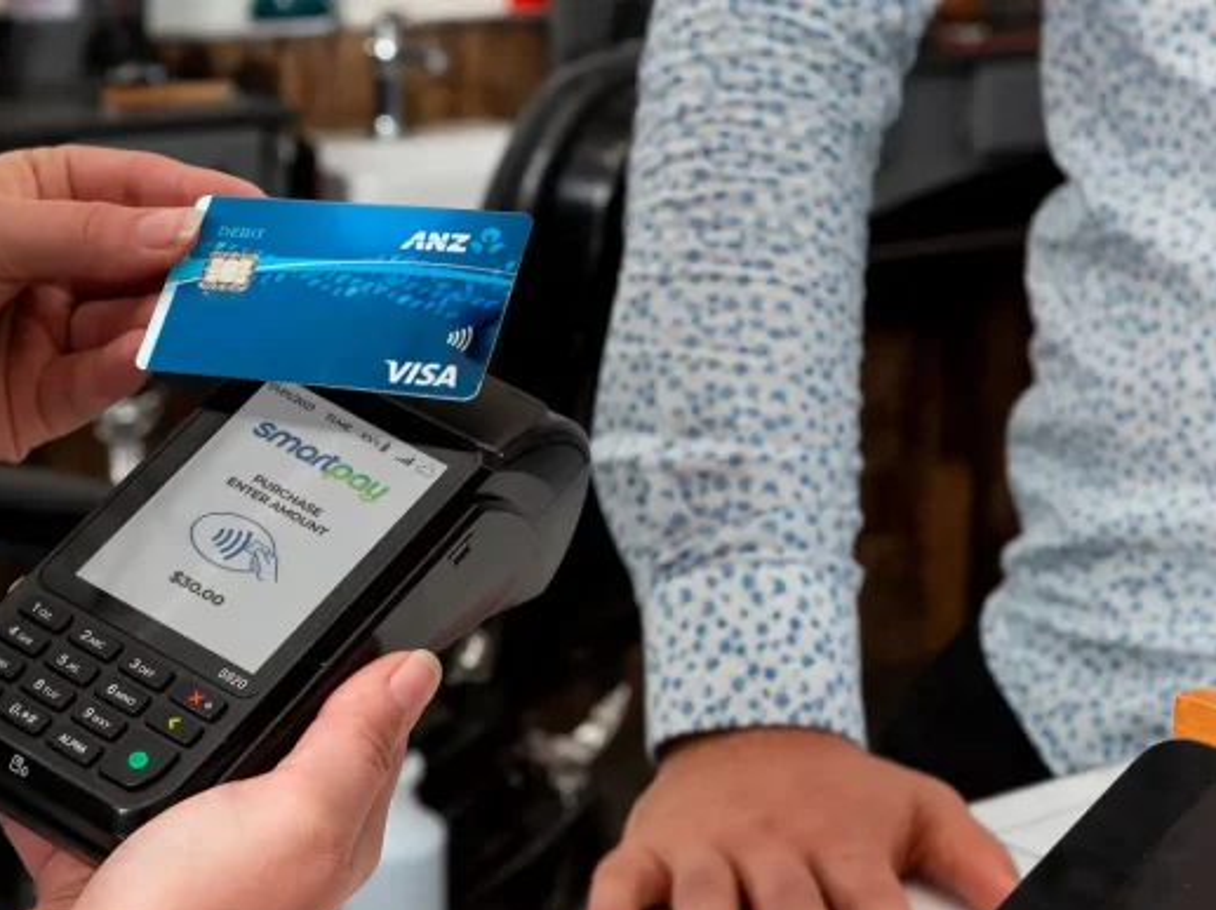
Is the payment terminal screen at <264, 520> more than 2 cm in width? True or false?
=> true
Give me the longest visible dimension of the payment terminal screen at <264, 520>. Use centimeters. No need to be exact. Tell me briefly.
=> Somewhere around 7 cm.
How long do you think the blue credit card at <342, 295> is? Use centimeters. No need to be exact. Tell me briefly.
=> I'd guess 8 cm.
How far are the blue credit card at <342, 295> and the payment terminal screen at <264, 520> from each other? Use centimeters. No need to be exact. Tell me briefly.
=> Roughly 5 cm.
